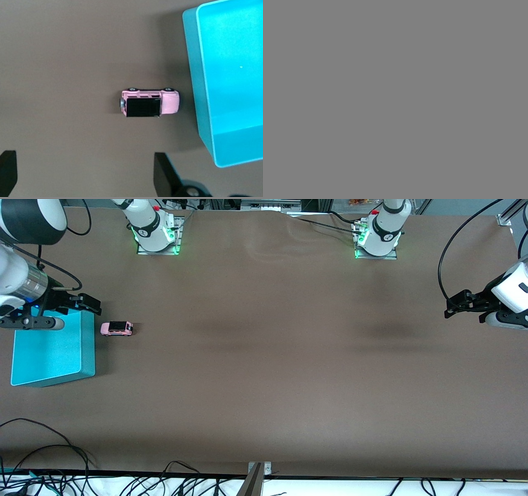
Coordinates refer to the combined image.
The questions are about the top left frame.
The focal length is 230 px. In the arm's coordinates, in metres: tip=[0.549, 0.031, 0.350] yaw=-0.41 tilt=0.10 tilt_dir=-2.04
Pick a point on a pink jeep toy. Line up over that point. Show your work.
Pink jeep toy: at (149, 102)
Spot straight below the gripper: (96, 64)
Offset right in the image ≈ 0.108 m
Offset up in the image ≈ -0.072 m
Image right, in the arm's axes = (cos(yaw), sin(yaw)) = (cos(-0.41), sin(-0.41)) = (0.917, -0.399)
Image up, in the arm's axes = (-sin(yaw), cos(yaw)) = (0.399, 0.917)
Move = offset right * image right + offset up * image up = 0.108 * (0.917, -0.399) + (-0.072) * (0.399, 0.917) = (0.070, -0.109) m
Target = tip + move = (0.549, 0.031) + (0.070, -0.109) = (0.619, -0.078) m
Length of the move = sqrt(0.070^2 + (-0.109)^2) = 0.130 m
Lined up to begin with (within 0.02 m)? 0.130 >= 0.02, so no
